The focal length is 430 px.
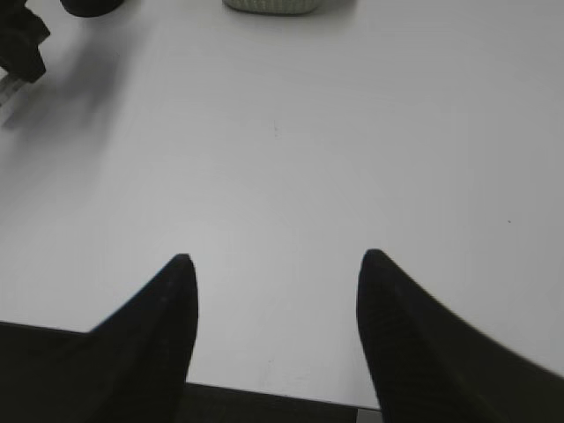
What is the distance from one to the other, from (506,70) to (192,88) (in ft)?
1.057

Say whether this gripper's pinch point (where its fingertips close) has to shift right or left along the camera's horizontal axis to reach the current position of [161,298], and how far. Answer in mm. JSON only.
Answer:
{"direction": "left", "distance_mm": 25}

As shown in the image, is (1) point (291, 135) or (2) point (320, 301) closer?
(2) point (320, 301)

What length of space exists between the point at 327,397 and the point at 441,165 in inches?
8.76

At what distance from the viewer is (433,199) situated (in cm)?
37.8

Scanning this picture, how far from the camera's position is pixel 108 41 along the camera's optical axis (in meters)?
0.481

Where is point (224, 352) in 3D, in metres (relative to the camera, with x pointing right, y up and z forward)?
(-0.044, -0.115, 0.320)

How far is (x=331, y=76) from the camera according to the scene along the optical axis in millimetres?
450

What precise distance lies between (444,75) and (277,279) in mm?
275

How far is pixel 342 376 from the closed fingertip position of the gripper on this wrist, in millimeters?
220

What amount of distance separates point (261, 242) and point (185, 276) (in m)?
0.257

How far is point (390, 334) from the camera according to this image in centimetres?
9.4

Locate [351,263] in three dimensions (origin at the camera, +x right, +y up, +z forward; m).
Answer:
(0.055, -0.055, 0.351)

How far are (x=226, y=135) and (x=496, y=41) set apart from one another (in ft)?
1.004

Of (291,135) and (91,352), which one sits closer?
(91,352)

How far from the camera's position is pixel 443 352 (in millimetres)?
73

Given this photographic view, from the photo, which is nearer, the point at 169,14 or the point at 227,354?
the point at 227,354

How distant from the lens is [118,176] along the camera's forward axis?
39.7 cm

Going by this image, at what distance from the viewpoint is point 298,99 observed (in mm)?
437

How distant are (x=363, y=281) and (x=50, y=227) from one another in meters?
0.341

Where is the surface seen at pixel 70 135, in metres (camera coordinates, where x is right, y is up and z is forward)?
(-0.206, 0.058, 0.421)

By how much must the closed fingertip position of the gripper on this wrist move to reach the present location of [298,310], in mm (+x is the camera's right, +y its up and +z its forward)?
(13, -63, 212)

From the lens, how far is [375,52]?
46.4cm

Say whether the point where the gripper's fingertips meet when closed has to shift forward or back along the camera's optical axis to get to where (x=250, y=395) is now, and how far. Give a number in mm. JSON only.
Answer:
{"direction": "forward", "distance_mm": 188}

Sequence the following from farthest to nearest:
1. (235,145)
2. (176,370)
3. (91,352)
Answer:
(235,145)
(176,370)
(91,352)

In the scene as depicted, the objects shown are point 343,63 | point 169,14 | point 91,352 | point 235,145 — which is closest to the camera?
point 91,352

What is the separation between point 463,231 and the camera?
36.2 centimetres
